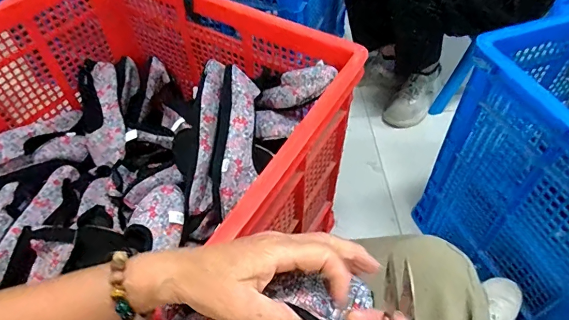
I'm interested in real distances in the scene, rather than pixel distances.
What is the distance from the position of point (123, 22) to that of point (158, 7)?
9.5 centimetres

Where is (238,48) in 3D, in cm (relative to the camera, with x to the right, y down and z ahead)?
(-9.6, -23.0, 83.7)

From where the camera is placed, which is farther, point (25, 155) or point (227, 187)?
point (25, 155)

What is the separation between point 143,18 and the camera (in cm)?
100.3

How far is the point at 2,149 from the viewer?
0.81 meters

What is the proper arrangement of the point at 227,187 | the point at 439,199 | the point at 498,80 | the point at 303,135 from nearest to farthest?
1. the point at 303,135
2. the point at 227,187
3. the point at 498,80
4. the point at 439,199

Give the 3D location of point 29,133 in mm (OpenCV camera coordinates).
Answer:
(-538, -56, 851)

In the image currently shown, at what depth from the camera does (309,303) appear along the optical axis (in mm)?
301

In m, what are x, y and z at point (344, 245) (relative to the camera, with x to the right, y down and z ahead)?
(0.045, 0.064, 0.303)

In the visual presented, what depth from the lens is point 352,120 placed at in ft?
4.42

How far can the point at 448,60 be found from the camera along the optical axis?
1.28 m

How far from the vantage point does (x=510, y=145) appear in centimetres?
71.2

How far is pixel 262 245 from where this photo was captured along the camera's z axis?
0.28 meters

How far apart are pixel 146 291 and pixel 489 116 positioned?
68.1 centimetres

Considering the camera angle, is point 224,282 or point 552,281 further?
point 552,281

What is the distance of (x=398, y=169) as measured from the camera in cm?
135.6

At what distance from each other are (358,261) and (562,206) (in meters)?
0.51

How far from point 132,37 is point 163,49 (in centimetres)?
7.8

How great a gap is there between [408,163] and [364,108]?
0.24 metres

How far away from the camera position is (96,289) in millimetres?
293

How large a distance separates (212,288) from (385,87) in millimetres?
1215

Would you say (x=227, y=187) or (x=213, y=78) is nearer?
(x=227, y=187)

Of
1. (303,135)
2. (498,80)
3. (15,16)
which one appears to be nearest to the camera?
(303,135)
